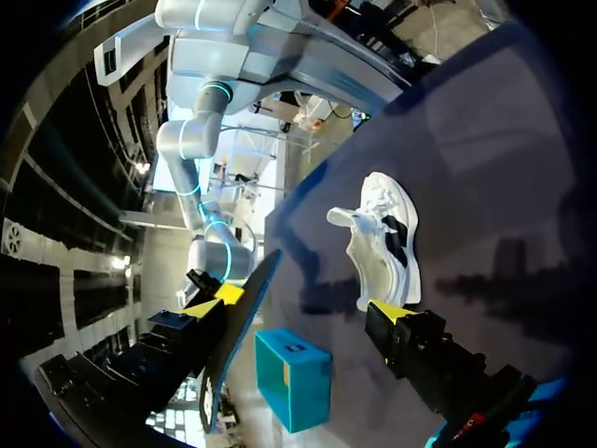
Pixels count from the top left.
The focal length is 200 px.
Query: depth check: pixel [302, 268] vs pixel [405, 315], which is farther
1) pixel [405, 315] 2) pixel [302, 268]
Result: 2
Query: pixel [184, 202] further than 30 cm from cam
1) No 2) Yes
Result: 2
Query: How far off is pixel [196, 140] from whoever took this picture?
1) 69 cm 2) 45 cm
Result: 2
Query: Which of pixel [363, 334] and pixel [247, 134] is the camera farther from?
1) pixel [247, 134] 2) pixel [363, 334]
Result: 1
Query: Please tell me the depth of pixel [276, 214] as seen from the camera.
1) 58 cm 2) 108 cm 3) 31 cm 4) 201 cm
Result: 2
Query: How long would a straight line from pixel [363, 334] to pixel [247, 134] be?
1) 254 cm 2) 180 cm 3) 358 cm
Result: 3
